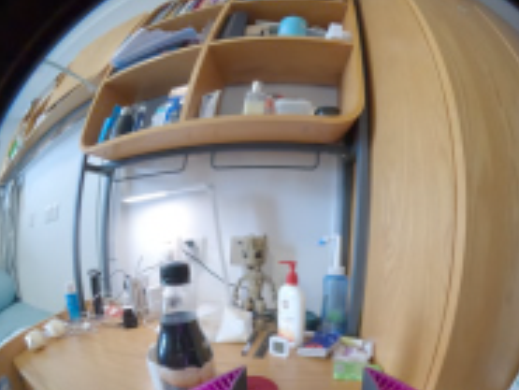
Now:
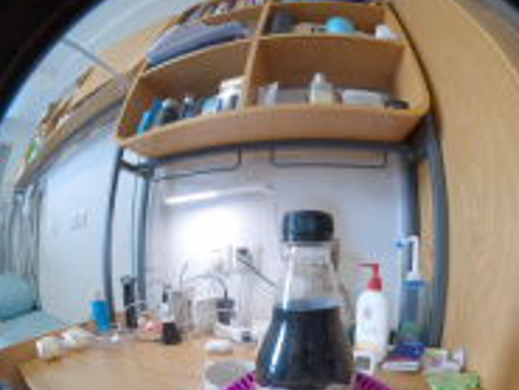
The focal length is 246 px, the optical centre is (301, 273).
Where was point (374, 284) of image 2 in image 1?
[291, 279]
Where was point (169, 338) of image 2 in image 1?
[129, 322]
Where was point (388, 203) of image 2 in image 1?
[323, 199]
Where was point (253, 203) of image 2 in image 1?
[199, 199]
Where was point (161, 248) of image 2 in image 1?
[121, 240]
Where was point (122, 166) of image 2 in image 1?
[87, 169]
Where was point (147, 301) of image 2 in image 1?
[111, 289]
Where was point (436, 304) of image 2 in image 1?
[353, 297]
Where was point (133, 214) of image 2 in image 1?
[97, 210]
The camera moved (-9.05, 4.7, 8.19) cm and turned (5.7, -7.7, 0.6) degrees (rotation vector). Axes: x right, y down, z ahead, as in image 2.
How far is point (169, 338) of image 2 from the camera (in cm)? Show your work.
Match in image 1: (129, 322)
Lens distortion: too large to triangulate
Depth by eye ≈ 51.9 cm
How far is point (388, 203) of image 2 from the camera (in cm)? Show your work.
Match in image 1: (323, 199)
Lens distortion: too large to triangulate
Depth by eye ≈ 69.1 cm
